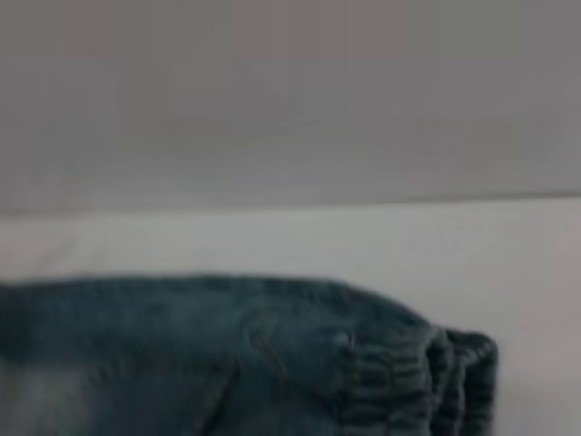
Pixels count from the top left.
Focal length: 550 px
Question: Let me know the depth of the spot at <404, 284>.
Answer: 36.7 centimetres.

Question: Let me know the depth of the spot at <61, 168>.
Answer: 55.0 centimetres.

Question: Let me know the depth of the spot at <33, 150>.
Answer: 53.9 centimetres.

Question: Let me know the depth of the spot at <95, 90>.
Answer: 42.6 centimetres.

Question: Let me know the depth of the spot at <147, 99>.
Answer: 41.4 centimetres.

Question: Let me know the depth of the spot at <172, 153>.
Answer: 46.3 centimetres.

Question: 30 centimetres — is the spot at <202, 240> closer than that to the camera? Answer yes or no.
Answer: No.

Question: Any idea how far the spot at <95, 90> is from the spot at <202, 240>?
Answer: 15.3 centimetres.

